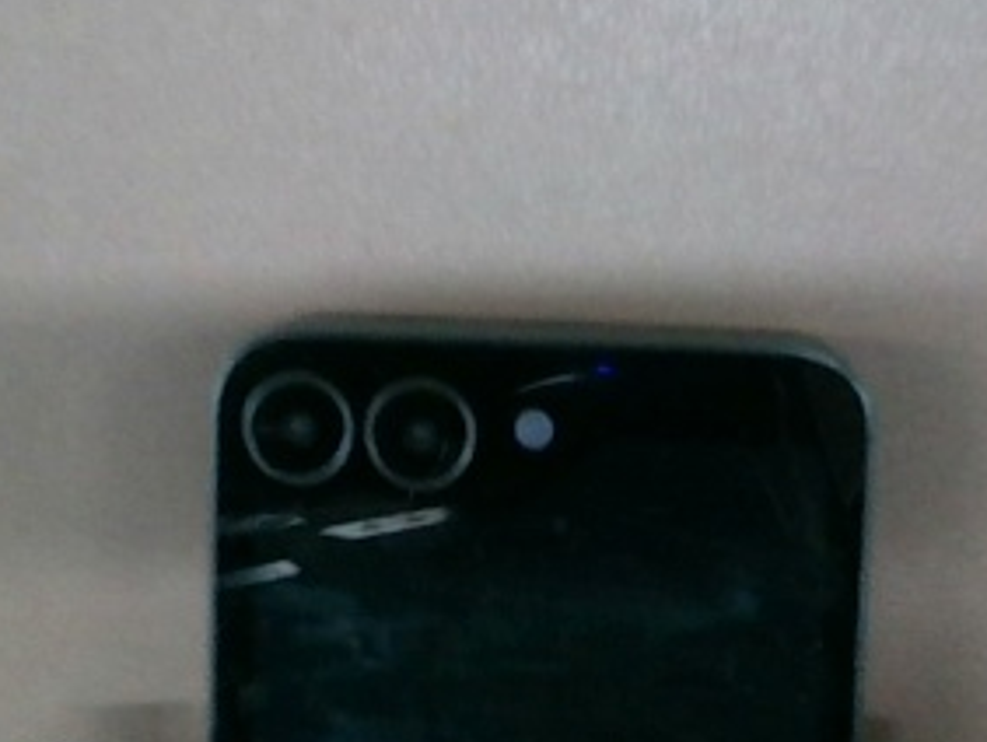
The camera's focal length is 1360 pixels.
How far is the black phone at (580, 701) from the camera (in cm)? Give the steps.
True size ≈ 7.0 cm
Edges: (214, 687), (854, 712)
Apparent size = √((854 - 214)² + (712 - 687)²) = 640 px
Depth = focal length × true size / apparent size = 1360 × 7.0 / 640 = 14.9 cm
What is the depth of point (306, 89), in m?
0.156
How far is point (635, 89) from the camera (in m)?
0.154
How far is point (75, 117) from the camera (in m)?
0.157
